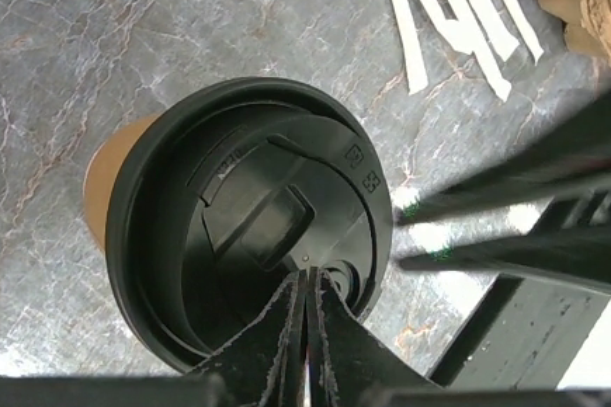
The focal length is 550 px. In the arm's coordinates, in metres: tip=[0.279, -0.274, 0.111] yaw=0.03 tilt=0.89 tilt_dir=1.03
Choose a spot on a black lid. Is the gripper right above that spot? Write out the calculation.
Black lid: pixel (253, 233)
Spot straight below the gripper: (169, 225)
Offset right in the image ≈ -0.015 m (measured parallel to the ground, though from here the point appears right of the landing spot)
Offset up in the image ≈ 0.014 m
Image right, in the arm's axes = (cos(yaw), sin(yaw)) = (cos(0.03), sin(0.03)) = (1.000, 0.030)
Image up, in the arm's axes = (-sin(yaw), cos(yaw)) = (-0.030, 1.000)
Move = offset right × image right + offset up × image up = -0.015 × (1.000, 0.030) + 0.014 × (-0.030, 1.000) = (-0.015, 0.014) m
Target = tip + move = (0.279, -0.274) + (-0.015, 0.014) = (0.264, -0.260) m
Distance to move = √((-0.015)² + 0.014²) = 0.021 m
Lined up (within 0.02 m)? 0.021 ≥ 0.02, so no
